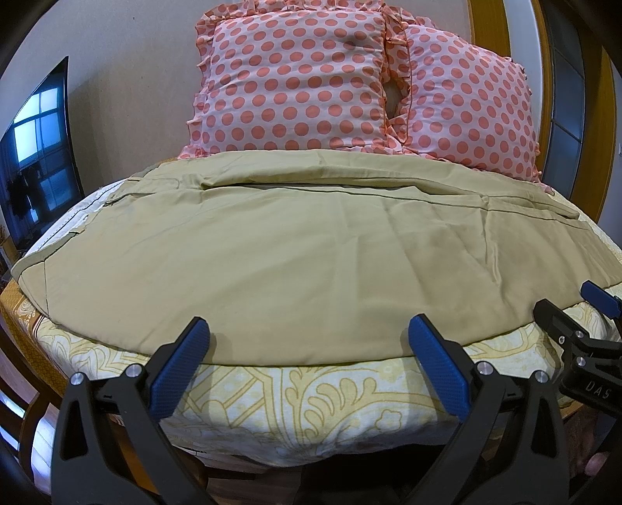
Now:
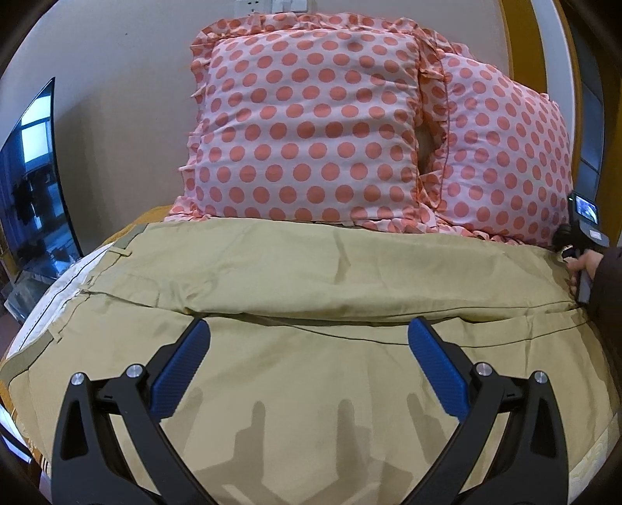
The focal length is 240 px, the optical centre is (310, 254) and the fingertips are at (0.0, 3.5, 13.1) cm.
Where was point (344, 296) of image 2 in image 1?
[321, 166]
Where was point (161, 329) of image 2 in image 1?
[181, 198]
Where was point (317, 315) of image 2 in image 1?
[302, 177]
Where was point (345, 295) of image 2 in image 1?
[322, 166]
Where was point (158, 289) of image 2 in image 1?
[178, 181]
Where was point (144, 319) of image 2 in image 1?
[166, 195]
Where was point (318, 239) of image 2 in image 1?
[303, 154]
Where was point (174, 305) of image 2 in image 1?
[191, 186]
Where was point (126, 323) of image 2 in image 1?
[151, 201]
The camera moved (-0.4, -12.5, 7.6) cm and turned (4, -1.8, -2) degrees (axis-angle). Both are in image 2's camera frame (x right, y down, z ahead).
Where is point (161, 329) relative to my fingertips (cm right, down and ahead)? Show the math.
Same point in image 1: (181, 198)
Lens distortion: too large to triangulate
Estimated depth ≈ 18.5 cm
Right of the camera ≈ -13.9 cm
Down from the camera ≈ 6.9 cm
From the fingertips = (right, down, depth) - fingertips = (-13.9, 6.9, 18.5) - (0.0, 3.5, 13.1) = (-13.9, 3.4, 5.4) cm
Between the fingers? no
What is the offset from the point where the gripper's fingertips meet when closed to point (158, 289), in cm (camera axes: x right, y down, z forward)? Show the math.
Same point in image 1: (178, 181)
Lens distortion: too large to triangulate
Estimated depth ≈ 22.3 cm
Right of the camera ≈ -16.7 cm
Down from the camera ≈ 3.8 cm
From the fingertips = (right, down, depth) - fingertips = (-16.7, 3.8, 22.3) - (0.0, 3.5, 13.1) = (-16.7, 0.3, 9.2) cm
Between the fingers? no
